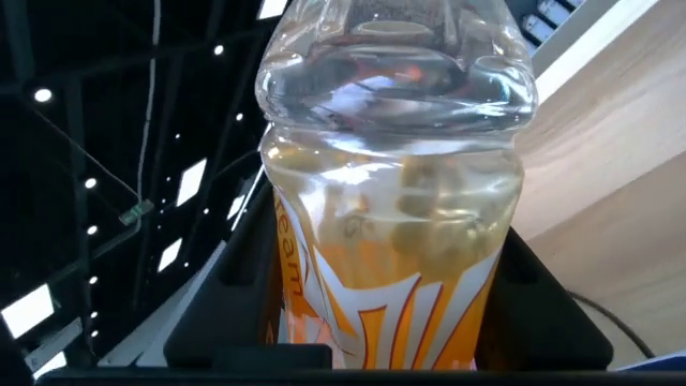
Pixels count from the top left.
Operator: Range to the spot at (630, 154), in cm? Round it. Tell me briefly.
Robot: That's 41 cm.
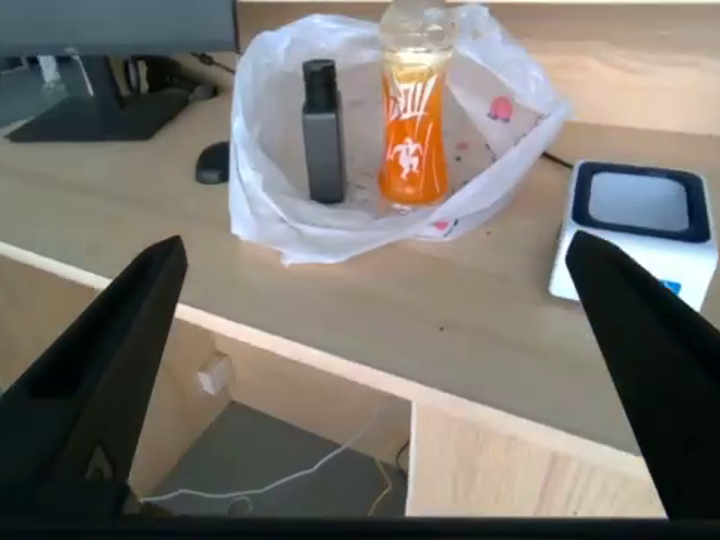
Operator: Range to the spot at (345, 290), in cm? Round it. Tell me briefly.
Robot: That's 43 cm.
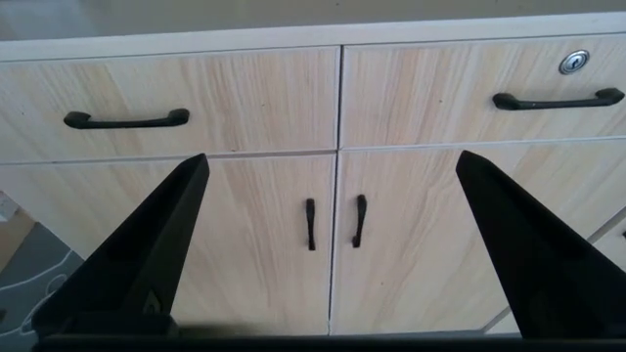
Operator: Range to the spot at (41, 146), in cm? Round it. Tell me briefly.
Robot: That's 42 cm.
